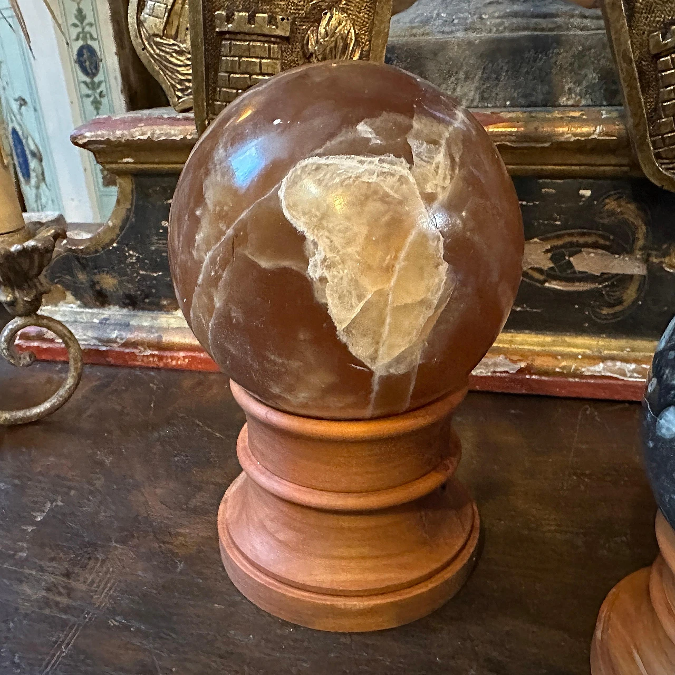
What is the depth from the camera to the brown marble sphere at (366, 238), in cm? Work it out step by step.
Opposite edges: (348, 60), (348, 418)
Actual span across the line of sight ≈ 12.0 cm
Span in the image = 418 - 60 = 358 px
Focal length ≈ 730 px
Distance = focal length × actual span / span in the image = 730 × 12.0 / 358 = 24.5 cm
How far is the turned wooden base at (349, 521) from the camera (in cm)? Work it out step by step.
Opposite edges: (217, 517), (479, 517)
Actual span across the line of sight ≈ 10.4 cm
Span in the image = 479 - 217 = 262 px
Distance = focal length × actual span / span in the image = 730 × 10.4 / 262 = 29.0 cm
